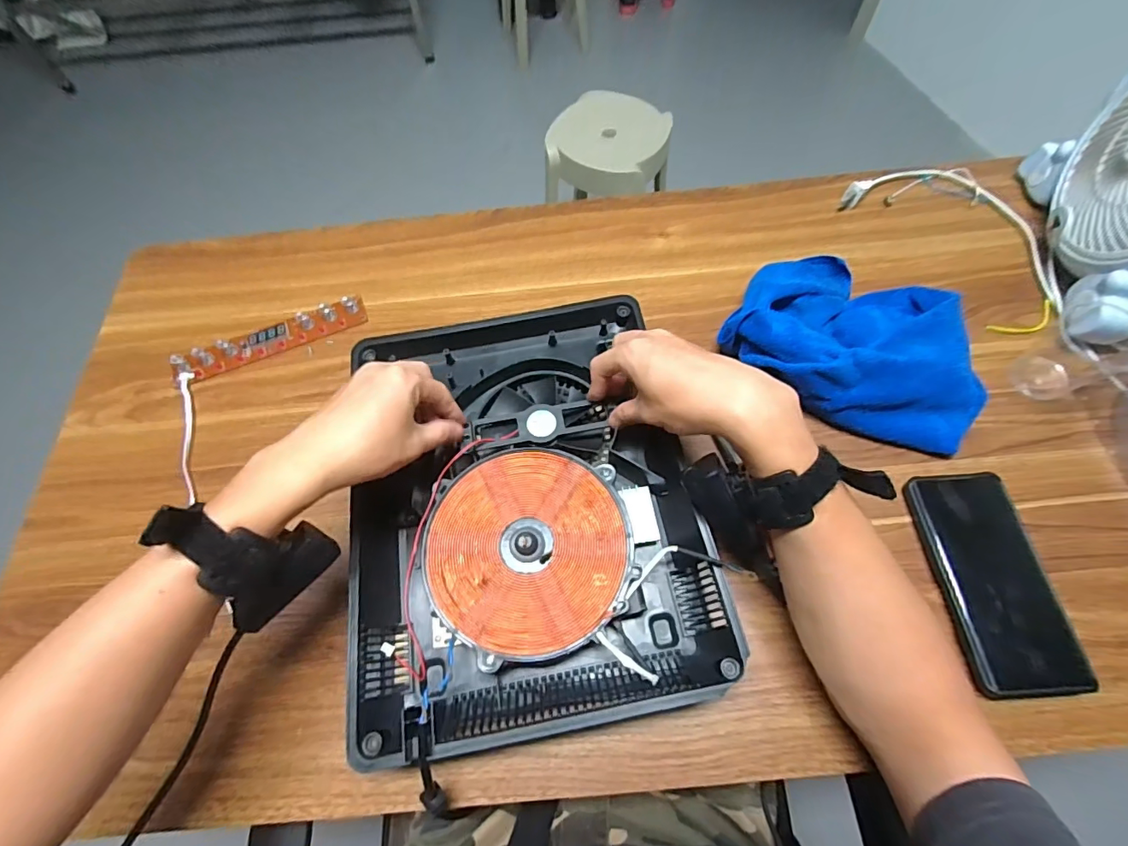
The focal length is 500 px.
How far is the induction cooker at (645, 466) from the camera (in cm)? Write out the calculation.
Edge pixels: (546, 309), (546, 739)
Real size ≈ 36.3 cm
Size in pixels = 739 - 309 = 430 px
Distance from the camera = focal length · real size / size in pixels = 500 · 36.3 / 430 = 42.2 cm
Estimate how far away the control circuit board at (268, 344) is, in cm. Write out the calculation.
Edge pixels: (172, 373), (365, 307)
Real size ≈ 22.0 cm
Size in pixels = √((365 - 172)² + (373 - 307)²) = 204 px
Distance from the camera = focal length · real size / size in pixels = 500 · 22.0 / 204 = 53.9 cm
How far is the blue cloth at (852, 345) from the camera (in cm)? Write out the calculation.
Edge pixels: (724, 321), (988, 397)
Real size ≈ 26.0 cm
Size in pixels = √((988 - 724)² + (397 - 321)²) = 275 px
Distance from the camera = focal length · real size / size in pixels = 500 · 26.0 / 275 = 47.3 cm
